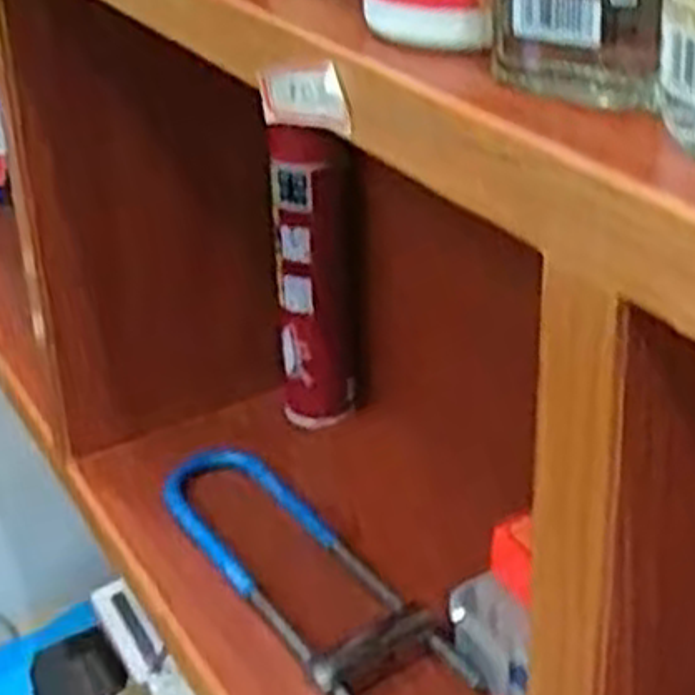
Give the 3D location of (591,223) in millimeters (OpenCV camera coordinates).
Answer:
(69, -35, 321)

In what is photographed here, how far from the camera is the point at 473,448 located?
3.558 ft

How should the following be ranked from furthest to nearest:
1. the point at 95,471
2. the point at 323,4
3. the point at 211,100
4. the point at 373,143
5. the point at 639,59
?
the point at 95,471 → the point at 211,100 → the point at 323,4 → the point at 373,143 → the point at 639,59

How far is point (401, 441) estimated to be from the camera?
109.3 centimetres

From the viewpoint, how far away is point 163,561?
97.3 centimetres

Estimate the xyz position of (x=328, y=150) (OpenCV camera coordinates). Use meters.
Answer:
(-0.016, -0.158, 0.924)

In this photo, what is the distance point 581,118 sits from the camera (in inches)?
14.02

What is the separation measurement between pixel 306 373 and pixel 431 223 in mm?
187

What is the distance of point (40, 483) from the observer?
5.966 ft

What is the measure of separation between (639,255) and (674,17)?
67 millimetres

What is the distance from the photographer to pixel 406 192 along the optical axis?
95.0cm

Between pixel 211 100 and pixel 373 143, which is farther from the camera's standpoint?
pixel 211 100

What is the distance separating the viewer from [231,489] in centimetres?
98.2

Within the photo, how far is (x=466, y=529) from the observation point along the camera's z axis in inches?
43.39

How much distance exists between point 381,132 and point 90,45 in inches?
19.82

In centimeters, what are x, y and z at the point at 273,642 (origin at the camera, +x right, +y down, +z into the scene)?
(-4.9, 20.3, 86.0)

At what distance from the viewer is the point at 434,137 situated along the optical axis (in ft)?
1.22

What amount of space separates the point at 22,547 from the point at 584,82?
5.527 ft

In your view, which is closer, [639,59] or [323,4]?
[639,59]

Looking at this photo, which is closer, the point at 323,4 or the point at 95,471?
the point at 323,4

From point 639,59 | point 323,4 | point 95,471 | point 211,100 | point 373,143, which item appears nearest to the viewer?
point 639,59

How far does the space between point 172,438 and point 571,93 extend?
29.16 inches
